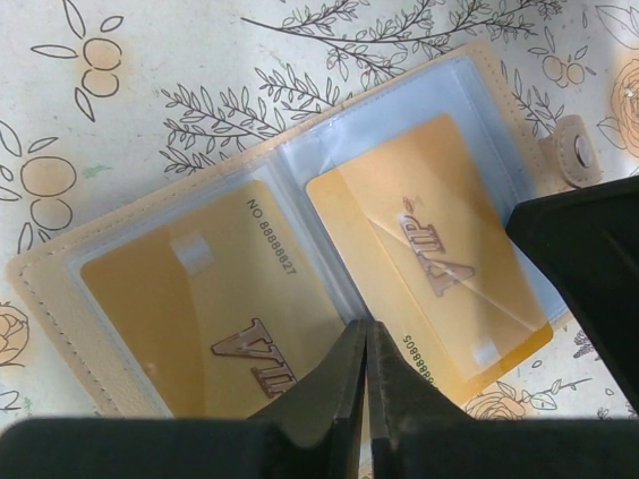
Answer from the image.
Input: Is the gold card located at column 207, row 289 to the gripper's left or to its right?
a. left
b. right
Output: a. left
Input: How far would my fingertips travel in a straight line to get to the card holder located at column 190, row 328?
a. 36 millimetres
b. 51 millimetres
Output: b. 51 millimetres
